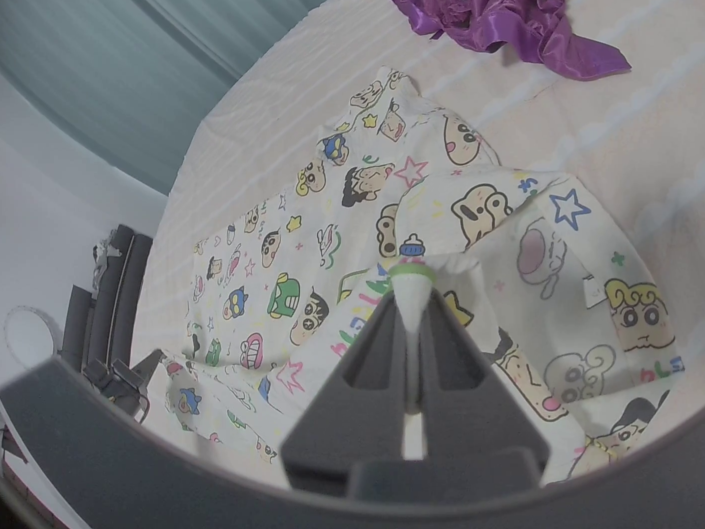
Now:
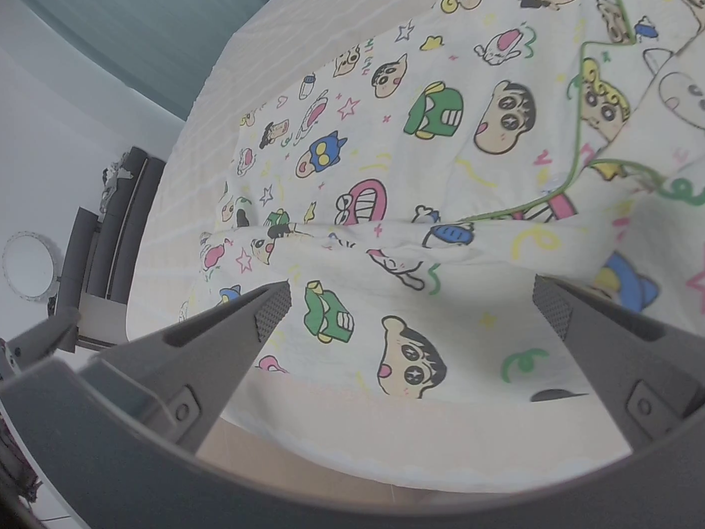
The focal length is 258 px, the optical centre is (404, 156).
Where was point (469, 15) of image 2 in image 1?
[317, 197]
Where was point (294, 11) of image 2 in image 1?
[239, 122]
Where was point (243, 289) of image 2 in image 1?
[196, 392]
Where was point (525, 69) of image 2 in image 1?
[326, 278]
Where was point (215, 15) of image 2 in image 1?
[185, 100]
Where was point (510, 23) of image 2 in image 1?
[335, 216]
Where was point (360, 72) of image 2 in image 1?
[257, 235]
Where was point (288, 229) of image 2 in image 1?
[218, 360]
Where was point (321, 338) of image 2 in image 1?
[237, 428]
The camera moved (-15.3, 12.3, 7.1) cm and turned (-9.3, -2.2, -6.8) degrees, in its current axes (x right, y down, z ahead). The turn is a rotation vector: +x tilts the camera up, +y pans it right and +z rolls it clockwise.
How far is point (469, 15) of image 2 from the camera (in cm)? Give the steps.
In image 1: (317, 197)
Lens distortion: too large to triangulate
Estimated depth ≈ 22.3 cm
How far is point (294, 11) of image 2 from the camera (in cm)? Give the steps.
In image 1: (239, 122)
Lens distortion: too large to triangulate
Estimated depth ≈ 62.3 cm
